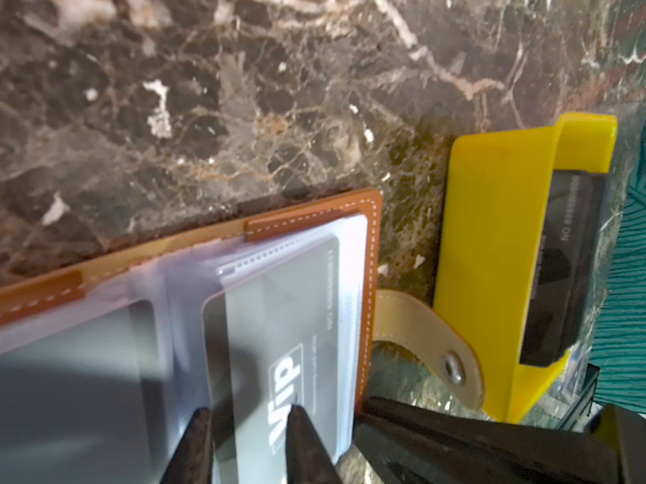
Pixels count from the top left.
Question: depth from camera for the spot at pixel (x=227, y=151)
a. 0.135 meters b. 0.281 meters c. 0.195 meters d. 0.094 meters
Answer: d

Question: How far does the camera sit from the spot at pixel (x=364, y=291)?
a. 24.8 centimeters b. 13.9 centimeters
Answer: b

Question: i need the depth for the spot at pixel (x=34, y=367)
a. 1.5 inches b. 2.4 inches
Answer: b

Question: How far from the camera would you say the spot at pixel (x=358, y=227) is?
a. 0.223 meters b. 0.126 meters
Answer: b

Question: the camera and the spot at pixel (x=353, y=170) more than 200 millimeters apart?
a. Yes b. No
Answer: b

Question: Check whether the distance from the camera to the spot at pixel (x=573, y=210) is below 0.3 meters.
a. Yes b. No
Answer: a

